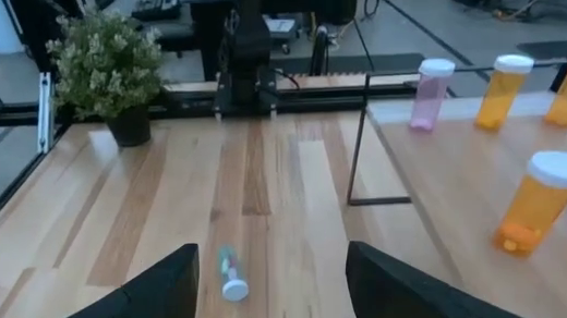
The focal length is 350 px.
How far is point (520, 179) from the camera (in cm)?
27.3
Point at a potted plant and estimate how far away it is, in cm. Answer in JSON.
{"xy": [107, 56], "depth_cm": 50.7}
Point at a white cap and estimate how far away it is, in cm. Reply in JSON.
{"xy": [555, 167], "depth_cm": 18.8}
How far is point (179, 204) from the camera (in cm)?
51.0
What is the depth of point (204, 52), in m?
1.030
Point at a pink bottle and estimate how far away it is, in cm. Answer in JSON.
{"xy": [436, 69], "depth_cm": 30.2}
